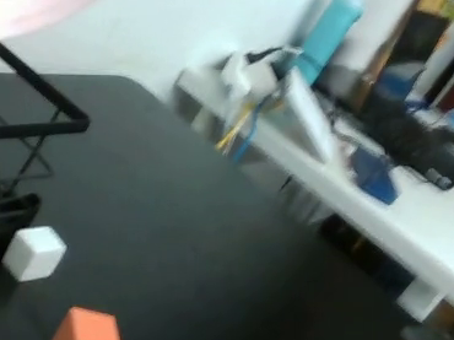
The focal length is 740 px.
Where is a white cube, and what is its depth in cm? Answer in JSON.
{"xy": [32, 258], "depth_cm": 60.2}
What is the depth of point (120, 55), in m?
1.215
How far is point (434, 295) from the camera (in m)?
1.179
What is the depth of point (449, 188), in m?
1.567
